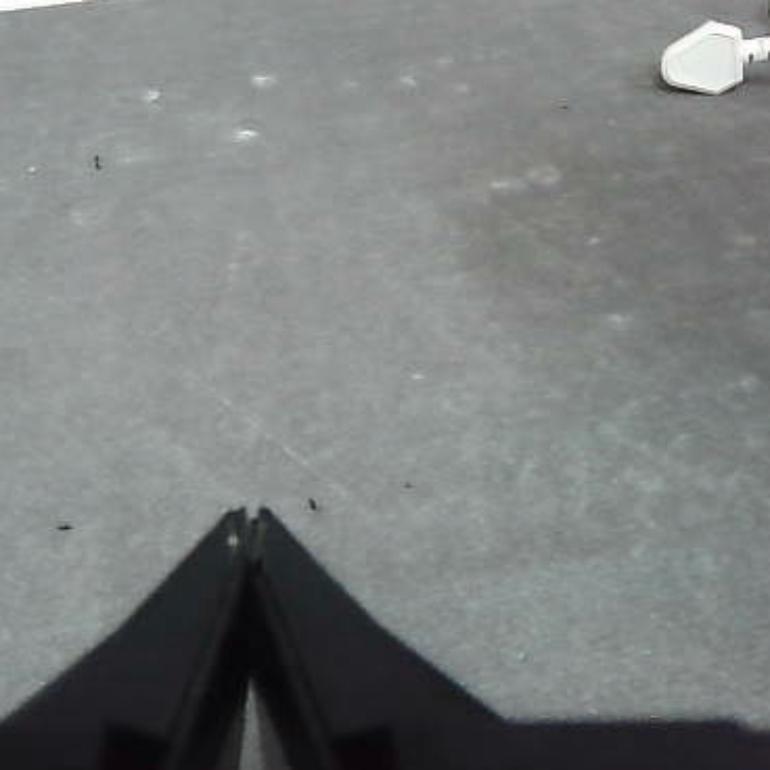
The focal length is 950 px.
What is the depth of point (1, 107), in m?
0.546
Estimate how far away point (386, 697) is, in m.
0.082
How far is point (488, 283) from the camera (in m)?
0.360
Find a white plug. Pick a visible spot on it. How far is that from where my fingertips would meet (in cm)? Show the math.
Where the fingertips would meet: pixel (255, 576), depth ~ 12.3 cm
White plug: pixel (704, 63), depth ~ 46.9 cm
Ahead = object depth - fingertip depth = 46.9 - 12.3 = 34.6 cm
Right of the fingertips ~ 22.3 cm
Down from the fingertips ~ -17.0 cm
Straight-line distance = sqrt(ahead**2 + right**2 + down**2) = sqrt(34.6**2 + 22.3**2 + (-17.0)**2) = 44.5 cm
